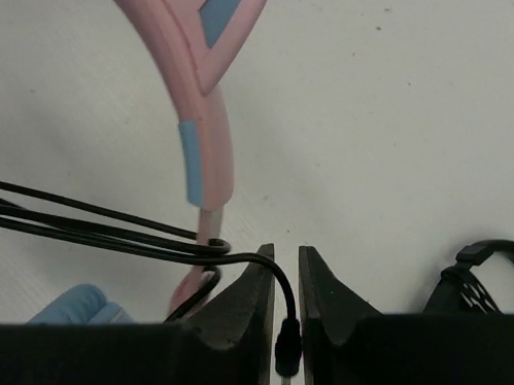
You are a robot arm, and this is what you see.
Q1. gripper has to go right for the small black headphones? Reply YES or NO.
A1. YES.

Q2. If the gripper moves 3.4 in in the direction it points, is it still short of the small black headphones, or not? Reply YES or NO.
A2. YES.

